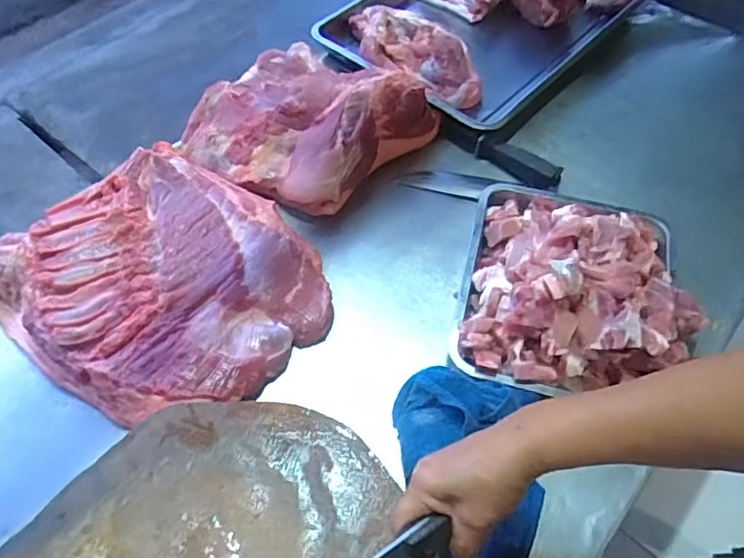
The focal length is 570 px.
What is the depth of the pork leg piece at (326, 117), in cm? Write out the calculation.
Endpoints: (180, 150), (439, 117)
Actual size ≈ 38.9 cm
Apparent size = √((439 - 180)² + (150 - 117)²) = 261 px
Distance = focal length · actual size / apparent size = 570 · 38.9 / 261 = 85.0 cm
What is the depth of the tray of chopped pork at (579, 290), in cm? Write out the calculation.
Endpoints: (455, 321), (708, 321)
Actual size ≈ 30.5 cm
Apparent size = 708 - 455 = 253 px
Distance = focal length · actual size / apparent size = 570 · 30.5 / 253 = 68.7 cm
